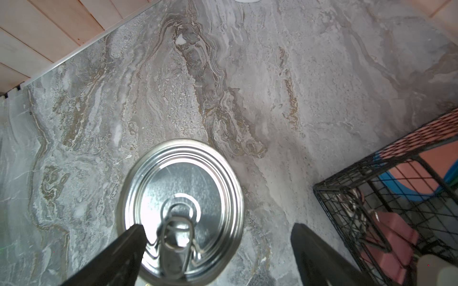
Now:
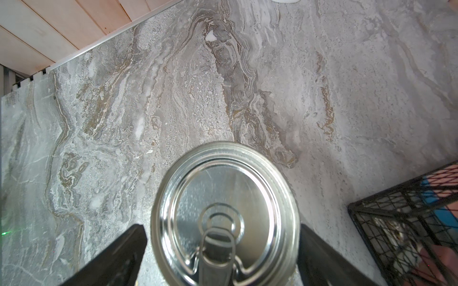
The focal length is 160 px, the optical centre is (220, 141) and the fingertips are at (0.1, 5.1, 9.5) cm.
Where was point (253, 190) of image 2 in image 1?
[207, 180]
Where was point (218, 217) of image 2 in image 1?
[177, 207]
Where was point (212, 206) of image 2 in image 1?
[172, 198]
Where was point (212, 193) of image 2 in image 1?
[172, 186]
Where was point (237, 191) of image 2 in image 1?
[193, 183]
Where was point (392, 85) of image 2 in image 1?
[347, 72]
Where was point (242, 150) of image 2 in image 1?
[195, 145]
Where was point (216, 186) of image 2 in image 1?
[175, 180]
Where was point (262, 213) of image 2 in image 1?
[215, 199]
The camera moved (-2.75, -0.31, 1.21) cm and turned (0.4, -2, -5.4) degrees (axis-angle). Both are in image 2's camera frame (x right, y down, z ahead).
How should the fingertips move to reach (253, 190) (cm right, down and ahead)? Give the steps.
Match in image 1: (207, 180)
Lens distortion: small
Without the rotation = (207, 180) rotated by (-0.4, 2, 5.4) degrees = (209, 180)
Parallax in x = 209 − 253 = -44 px
Pixels from centre = 209 − 220 = -11 px
Depth = (focal length × move right − pixels from centre × move ahead) ÷ parallax = (160 × (-2.75) − (-11) × 1.21) ÷ (-44) = (-440 − (-13.31)) ÷ (-44) = -426.69 ÷ (-44) = 9.7 cm
Right of the camera ≈ 2.0 cm
Down from the camera ≈ 2.8 cm
From the fingertips = (right, down, depth) − fingertips = (2.0, 2.8, 9.7) − (0.1, 5.1, 9.5) = (1.9, -2.3, 0.2) cm
If I closed now, would that point be between the fingertips? no
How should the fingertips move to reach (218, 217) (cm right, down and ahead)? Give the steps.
Match in image 1: (177, 207)
Lens distortion: small
Without the rotation = (177, 207) rotated by (-0.4, 2, 5.4) degrees = (177, 204)
Parallax in x = 177 − 218 = -41 px
Pixels from centre = 177 − 220 = -43 px
Depth = (focal length × move right − pixels from centre × move ahead) ÷ parallax = (160 × (-2.75) − (-43) × 1.21) ÷ (-41) = (-440 − (-52.03)) ÷ (-41) = -387.97 ÷ (-41) = 9.5 cm
Right of the camera ≈ -0.1 cm
Down from the camera ≈ 4.2 cm
From the fingertips = (right, down, depth) − fingertips = (-0.1, 4.2, 9.5) − (0.1, 5.1, 9.5) = (-0.2, -0.9, 0.0) cm
If I closed now, would that point be between the fingertips? yes
